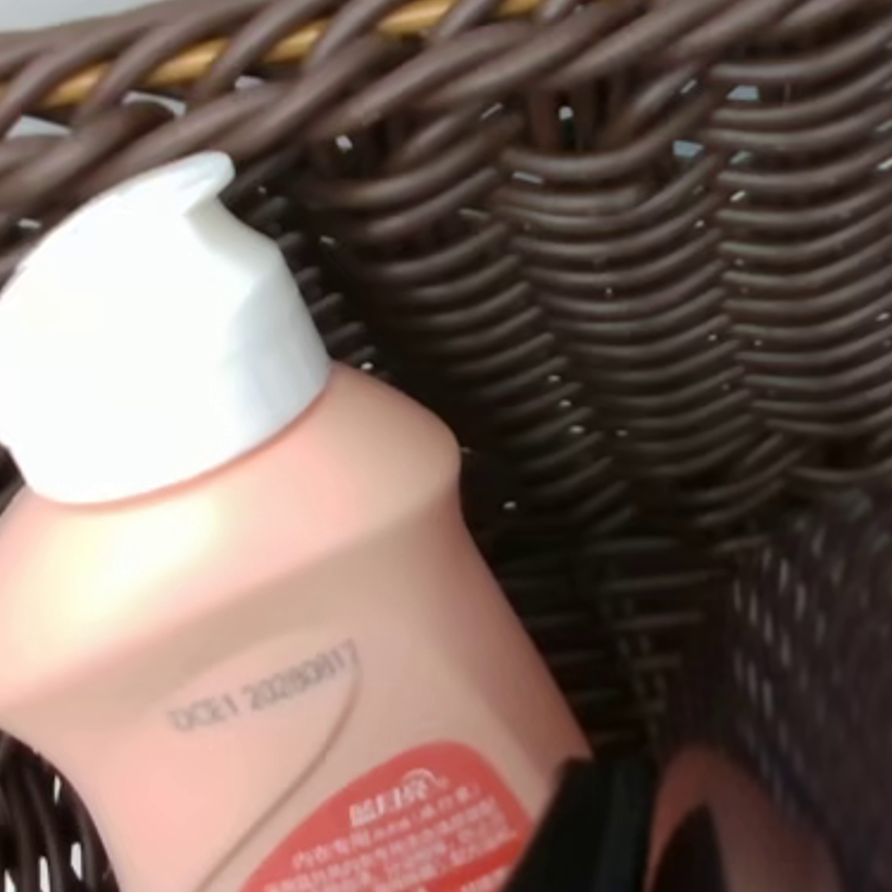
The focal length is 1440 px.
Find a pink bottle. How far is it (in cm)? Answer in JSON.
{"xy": [236, 612], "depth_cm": 12.6}
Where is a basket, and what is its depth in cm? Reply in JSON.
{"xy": [750, 196], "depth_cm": 15.1}
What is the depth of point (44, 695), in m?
0.13
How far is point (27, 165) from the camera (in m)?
0.13
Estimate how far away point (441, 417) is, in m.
0.17
